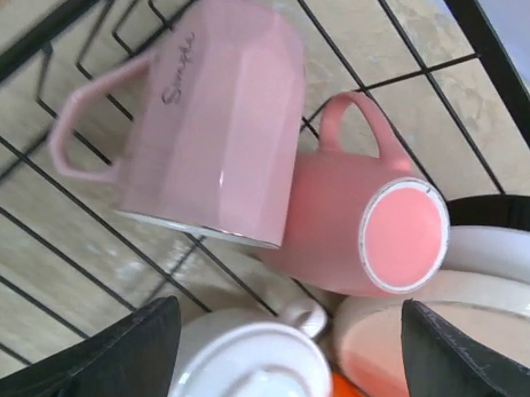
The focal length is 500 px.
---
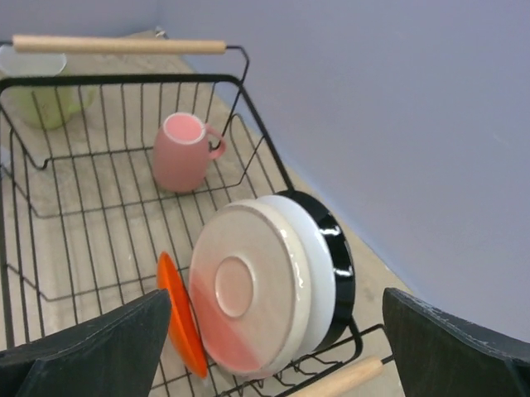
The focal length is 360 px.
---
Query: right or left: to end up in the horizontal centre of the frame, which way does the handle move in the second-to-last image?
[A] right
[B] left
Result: B
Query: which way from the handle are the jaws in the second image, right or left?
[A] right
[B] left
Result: A
